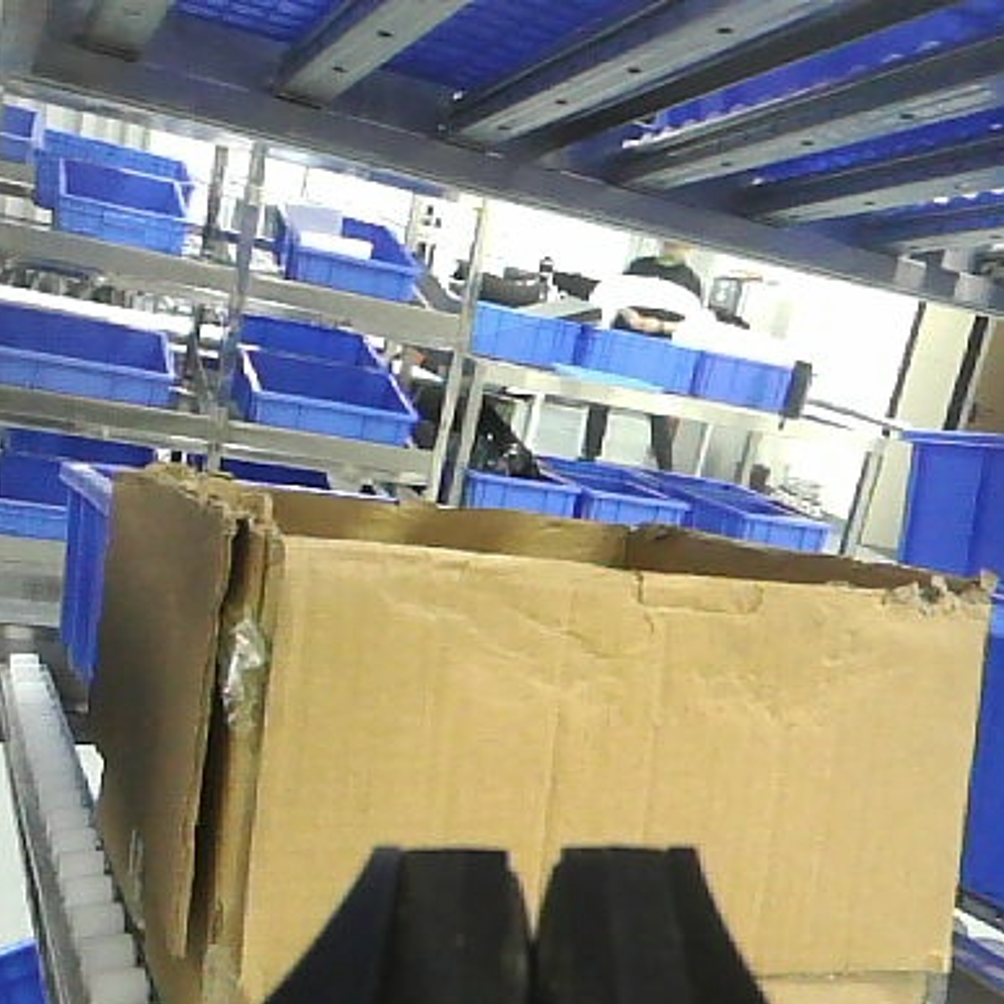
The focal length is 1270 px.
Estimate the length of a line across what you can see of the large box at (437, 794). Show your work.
Physical span ≈ 39.1 cm
Opposite edges: (103, 754), (961, 857)
Span in the image = √((961 - 103)² + (857 - 754)²) = 864 px
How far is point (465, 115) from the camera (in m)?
0.958
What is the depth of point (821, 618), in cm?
50.8
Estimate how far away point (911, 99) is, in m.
0.829
